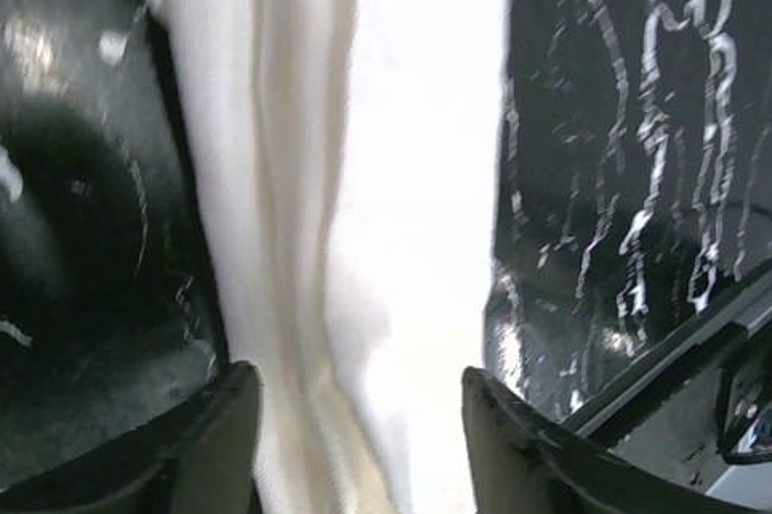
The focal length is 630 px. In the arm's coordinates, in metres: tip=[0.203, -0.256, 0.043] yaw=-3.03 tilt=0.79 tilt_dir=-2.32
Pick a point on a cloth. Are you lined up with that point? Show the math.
Cloth: pixel (340, 31)
Spot straight below the gripper: (344, 365)
Error right in the picture ≈ 0.001 m
Error up in the picture ≈ 0.076 m
Picture right, in the arm's axes = (cos(yaw), sin(yaw)) = (cos(-3.03), sin(-3.03)) = (-0.994, -0.111)
Picture up, in the arm's axes = (-sin(yaw), cos(yaw)) = (0.111, -0.994)
Move = error right * picture right + error up * picture up = 0.001 * (-0.994, -0.111) + 0.076 * (0.111, -0.994) = (0.007, -0.076) m
New position = tip + move = (0.203, -0.256) + (0.007, -0.076) = (0.210, -0.332) m
Distance to move = sqrt(0.007^2 + (-0.076)^2) = 0.076 m
Lined up (within 0.02 m)? 0.076 >= 0.02, so no
